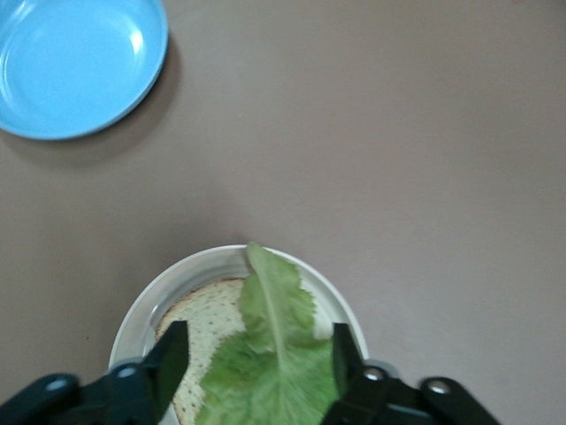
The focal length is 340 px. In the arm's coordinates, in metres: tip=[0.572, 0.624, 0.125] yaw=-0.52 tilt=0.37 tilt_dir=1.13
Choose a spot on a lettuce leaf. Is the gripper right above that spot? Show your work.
Lettuce leaf: pixel (276, 350)
Spot straight below the gripper: (274, 325)
Error right in the image ≈ 0.001 m
Error up in the image ≈ -0.018 m
Image right, in the arm's axes = (cos(yaw), sin(yaw)) = (cos(-0.52), sin(-0.52)) = (0.868, -0.497)
Image up, in the arm's axes = (-sin(yaw), cos(yaw)) = (0.497, 0.868)
Move = error right × image right + error up × image up = 0.001 × (0.868, -0.497) + (-0.018) × (0.497, 0.868) = (-0.008, -0.016) m
Goal = tip + move = (0.572, 0.624) + (-0.008, -0.016) = (0.564, 0.608) m
Distance to move = √((-0.008)² + (-0.016)²) = 0.018 m
Lined up (within 0.02 m)? 0.018 < 0.02, so yes
